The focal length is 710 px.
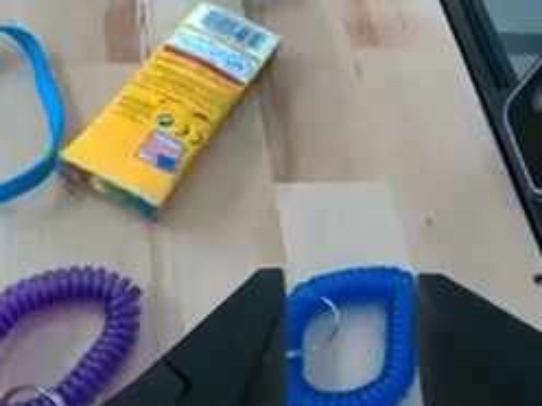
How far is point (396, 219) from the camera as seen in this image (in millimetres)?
251

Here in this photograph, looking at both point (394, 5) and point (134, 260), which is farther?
point (394, 5)

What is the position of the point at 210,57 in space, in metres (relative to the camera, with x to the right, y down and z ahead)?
(-0.022, -0.054, 0.262)

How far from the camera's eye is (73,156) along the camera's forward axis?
0.745 ft

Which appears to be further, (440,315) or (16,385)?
(16,385)

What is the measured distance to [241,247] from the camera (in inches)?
9.20

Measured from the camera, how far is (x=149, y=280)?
0.727 ft

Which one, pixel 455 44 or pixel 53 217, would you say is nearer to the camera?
pixel 53 217

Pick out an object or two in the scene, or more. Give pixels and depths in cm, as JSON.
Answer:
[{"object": "worktop", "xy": [302, 99], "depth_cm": 27.6}, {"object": "blue coil", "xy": [346, 345], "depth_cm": 21.9}]

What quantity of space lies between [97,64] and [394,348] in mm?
150

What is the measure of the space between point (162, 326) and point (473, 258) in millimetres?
110

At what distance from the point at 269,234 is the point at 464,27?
0.484 ft

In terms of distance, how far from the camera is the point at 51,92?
25.0cm

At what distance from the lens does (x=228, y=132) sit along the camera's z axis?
260 mm

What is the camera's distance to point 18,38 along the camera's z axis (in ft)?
0.859

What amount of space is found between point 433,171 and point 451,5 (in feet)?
0.330

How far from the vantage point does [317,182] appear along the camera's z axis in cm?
25.4

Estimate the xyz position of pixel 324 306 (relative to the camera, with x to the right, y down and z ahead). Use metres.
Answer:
(0.017, 0.032, 0.220)
